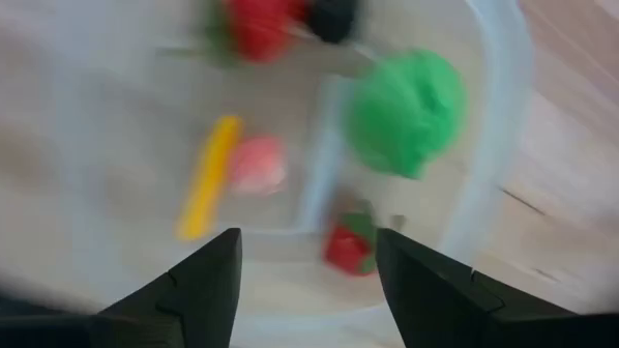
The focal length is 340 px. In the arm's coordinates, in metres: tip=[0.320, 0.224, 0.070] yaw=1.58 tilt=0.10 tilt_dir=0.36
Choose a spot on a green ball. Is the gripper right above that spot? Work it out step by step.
Green ball: pixel (406, 112)
Going straight down, the gripper lands at: (301, 154)
Gap right in the picture ≈ 0.043 m
Gap up in the picture ≈ 0.029 m
Picture right, in the arm's axes = (cos(yaw), sin(yaw)) = (cos(1.58), sin(1.58)) = (-0.009, 1.000)
Picture up, in the arm's axes = (-sin(yaw), cos(yaw)) = (-1.000, -0.009)
Move = gap right · picture right + gap up · picture up = 0.043 · (-0.009, 1.000) + 0.029 · (-1.000, -0.009) = (-0.029, 0.043) m
Target = tip + move = (0.320, 0.224) + (-0.029, 0.043) = (0.291, 0.267) m
Length of the move = √((-0.029)² + 0.043²) = 0.052 m
Lined up (within 0.02 m)? 0.052 ≥ 0.02, so no
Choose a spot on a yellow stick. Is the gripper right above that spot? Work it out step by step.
Yellow stick: pixel (208, 177)
Going straight down, the gripper lands at: (301, 154)
Gap right in the picture ≈ -0.049 m
Gap up in the picture ≈ -0.011 m
Picture right, in the arm's axes = (cos(yaw), sin(yaw)) = (cos(1.58), sin(1.58)) = (-0.009, 1.000)
Picture up, in the arm's axes = (-sin(yaw), cos(yaw)) = (-1.000, -0.009)
Move = gap right · picture right + gap up · picture up = -0.049 · (-0.009, 1.000) + (-0.011) · (-1.000, -0.009) = (0.011, -0.049) m
Target = tip + move = (0.320, 0.224) + (0.011, -0.049) = (0.331, 0.175) m
Length of the move = √(0.011² + (-0.049)²) = 0.050 m
Lined up (within 0.02 m)? 0.050 ≥ 0.02, so no
